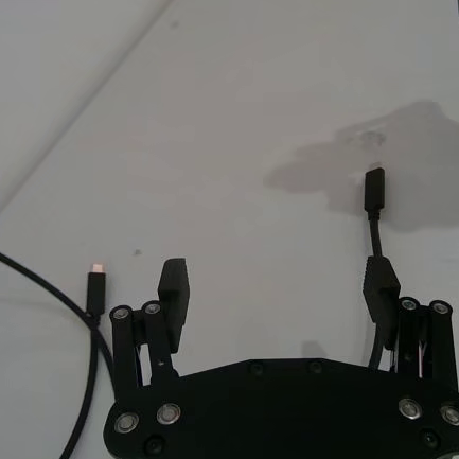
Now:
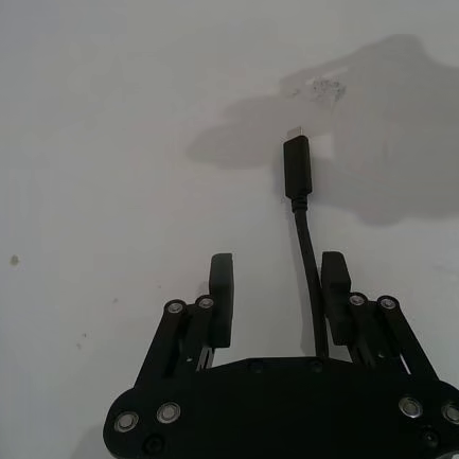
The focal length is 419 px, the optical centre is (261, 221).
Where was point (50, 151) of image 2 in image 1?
[168, 178]
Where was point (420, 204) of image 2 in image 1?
[434, 216]
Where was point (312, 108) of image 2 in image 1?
[359, 151]
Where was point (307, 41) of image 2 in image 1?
[358, 105]
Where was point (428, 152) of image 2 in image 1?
[442, 181]
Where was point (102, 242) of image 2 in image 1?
[203, 240]
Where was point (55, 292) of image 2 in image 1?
hidden
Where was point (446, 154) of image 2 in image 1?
[455, 183]
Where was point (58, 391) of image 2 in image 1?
hidden
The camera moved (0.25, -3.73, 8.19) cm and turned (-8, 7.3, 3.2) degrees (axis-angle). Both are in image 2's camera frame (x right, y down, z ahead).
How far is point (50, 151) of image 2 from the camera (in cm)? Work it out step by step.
Same point in image 1: (168, 178)
Lens distortion: small
Without the rotation = (168, 178) rotated by (8, -7.3, -3.2) degrees = (103, 122)
Shift in x = 103 - 50 = 53 px
Pixels from centre = 103 - 261 = -158 px
Depth = (focal length * move right - pixels from centre * move ahead) / shift = (419 * 0.25 - (-158) * 8.19) / 53 = (104.75 - (-1294.02)) / 53 = 1398.77 / 53 = 26.4 cm
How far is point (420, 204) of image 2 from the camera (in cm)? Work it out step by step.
Same point in image 1: (434, 216)
Lens distortion: small
Without the rotation = (434, 216) rotated by (8, -7.3, -3.2) degrees = (374, 150)
Shift in y = 150 - 204 = -54 px
Pixels from centre = 150 - 221 = -71 px
Depth = (focal length * move down - pixels from centre * move ahead) / shift = (419 * (-3.73) - (-71) * 8.19) / (-54) = (-1562.87 - (-581.49)) / (-54) = -981.38 / (-54) = 18.2 cm
